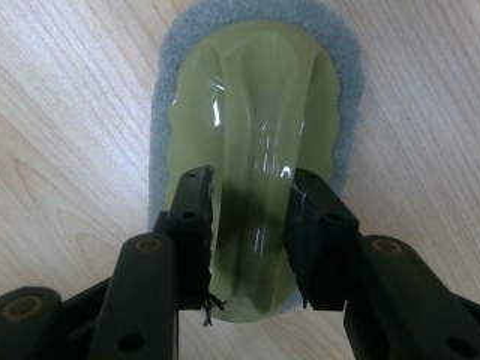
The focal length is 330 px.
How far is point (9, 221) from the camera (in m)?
0.16
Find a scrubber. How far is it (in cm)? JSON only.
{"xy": [258, 87], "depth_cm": 9.1}
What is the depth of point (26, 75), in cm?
14.3
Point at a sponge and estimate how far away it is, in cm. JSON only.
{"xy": [207, 17], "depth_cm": 11.6}
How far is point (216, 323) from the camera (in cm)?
17.7
